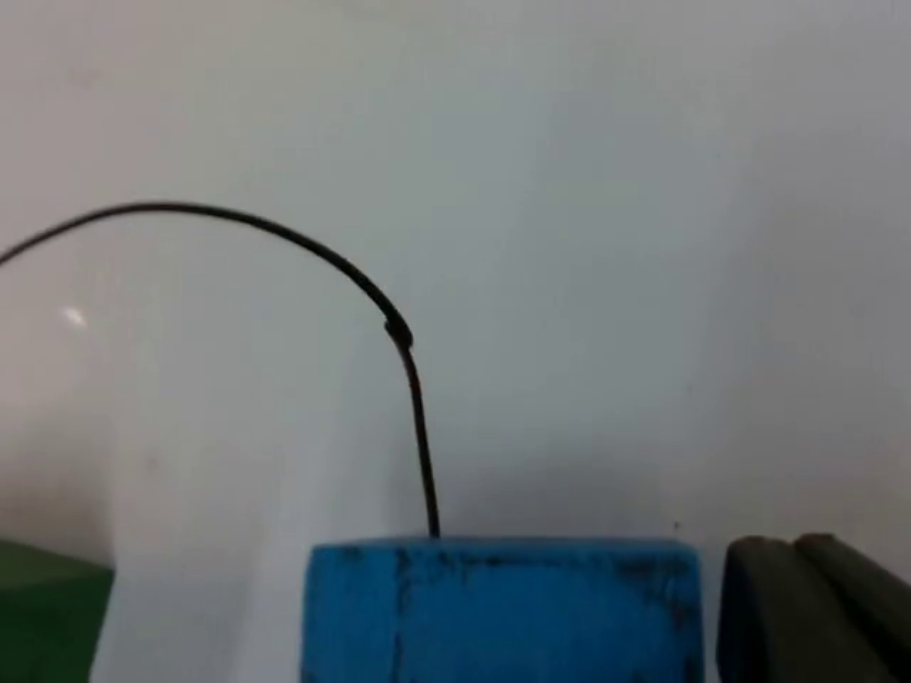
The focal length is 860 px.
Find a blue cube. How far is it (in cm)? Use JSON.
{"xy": [422, 611], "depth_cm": 11.1}
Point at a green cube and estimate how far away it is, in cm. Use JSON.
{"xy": [54, 596], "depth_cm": 15.5}
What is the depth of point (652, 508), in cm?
15.4
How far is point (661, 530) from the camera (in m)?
0.153
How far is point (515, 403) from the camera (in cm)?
16.3
